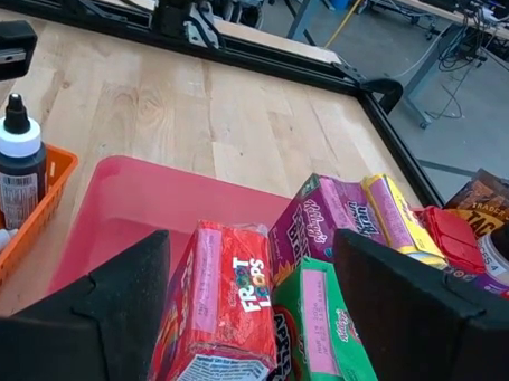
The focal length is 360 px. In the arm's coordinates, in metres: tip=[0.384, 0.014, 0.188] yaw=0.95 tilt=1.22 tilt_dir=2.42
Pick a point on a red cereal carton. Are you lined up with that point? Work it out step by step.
Red cereal carton: pixel (215, 340)
Spot straight below the gripper: (196, 343)
Offset right in the picture: about 0.008 m
Offset up in the picture: about 0.002 m
Picture right, in the arm's axes = (cos(yaw), sin(yaw)) = (cos(0.95), sin(0.95)) = (0.582, 0.813)
Picture up, in the arm's axes = (-sin(yaw), cos(yaw)) = (-0.813, 0.582)
Move = offset right * picture right + offset up * picture up = 0.008 * (0.582, 0.813) + 0.002 * (-0.813, 0.582) = (0.003, 0.008) m
New position = tip + move = (0.384, 0.014) + (0.003, 0.008) = (0.387, 0.022) m
Length of the move = sqrt(0.003^2 + 0.008^2) = 0.009 m
Lined up (within 0.02 m)? 0.009 < 0.02, so yes
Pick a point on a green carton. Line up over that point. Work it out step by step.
Green carton: pixel (321, 352)
Spot straight below the gripper: (196, 343)
Offset right in the picture: about 0.060 m
Offset up in the picture: about 0.004 m
Picture right, in the arm's axes = (cos(yaw), sin(yaw)) = (cos(0.95), sin(0.95)) = (0.582, 0.813)
Picture up, in the arm's axes = (-sin(yaw), cos(yaw)) = (-0.813, 0.582)
Move = offset right * picture right + offset up * picture up = 0.060 * (0.582, 0.813) + 0.004 * (-0.813, 0.582) = (0.032, 0.051) m
New position = tip + move = (0.384, 0.014) + (0.032, 0.051) = (0.416, 0.065) m
Length of the move = sqrt(0.032^2 + 0.051^2) = 0.060 m
Lined up before the move (within 0.02 m)? 0.060 >= 0.02, so no
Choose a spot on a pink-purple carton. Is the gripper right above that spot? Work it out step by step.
Pink-purple carton: pixel (329, 207)
Spot straight below the gripper: (196, 343)
Offset right in the picture: about 0.085 m
Offset up in the picture: about 0.099 m
Picture right, in the arm's axes = (cos(yaw), sin(yaw)) = (cos(0.95), sin(0.95)) = (0.582, 0.813)
Picture up, in the arm's axes = (-sin(yaw), cos(yaw)) = (-0.813, 0.582)
Move = offset right * picture right + offset up * picture up = 0.085 * (0.582, 0.813) + 0.099 * (-0.813, 0.582) = (-0.031, 0.127) m
New position = tip + move = (0.384, 0.014) + (-0.031, 0.127) = (0.353, 0.141) m
Length of the move = sqrt((-0.031)^2 + 0.127^2) = 0.131 m
Lined up (within 0.02 m)? 0.131 >= 0.02, so no
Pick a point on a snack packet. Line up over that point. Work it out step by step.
Snack packet: pixel (488, 202)
Spot straight below the gripper: (196, 343)
Offset right in the picture: about 0.286 m
Offset up in the picture: about 0.179 m
Picture right, in the arm's axes = (cos(yaw), sin(yaw)) = (cos(0.95), sin(0.95)) = (0.582, 0.813)
Picture up, in the arm's axes = (-sin(yaw), cos(yaw)) = (-0.813, 0.582)
Move = offset right * picture right + offset up * picture up = 0.286 * (0.582, 0.813) + 0.179 * (-0.813, 0.582) = (0.021, 0.337) m
New position = tip + move = (0.384, 0.014) + (0.021, 0.337) = (0.405, 0.351) m
Length of the move = sqrt(0.021^2 + 0.337^2) = 0.338 m
Lined up before the move (within 0.02 m)? 0.338 >= 0.02, so no
